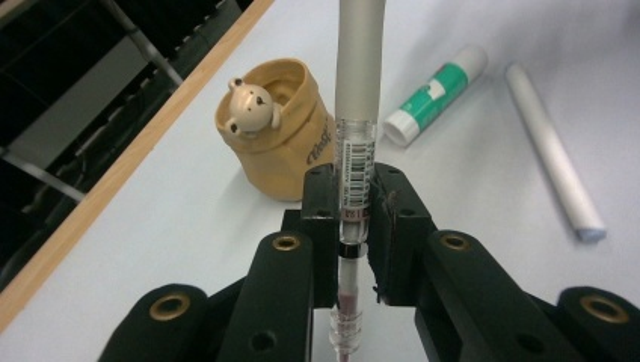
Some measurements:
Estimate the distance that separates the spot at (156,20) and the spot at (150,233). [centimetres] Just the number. 221.4
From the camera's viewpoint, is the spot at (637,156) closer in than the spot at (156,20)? yes
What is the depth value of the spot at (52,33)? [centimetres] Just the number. 133.1
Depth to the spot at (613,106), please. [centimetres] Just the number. 21.1
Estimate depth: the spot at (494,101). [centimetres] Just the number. 24.8
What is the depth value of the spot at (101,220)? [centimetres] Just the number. 34.9
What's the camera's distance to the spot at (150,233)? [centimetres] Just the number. 30.9
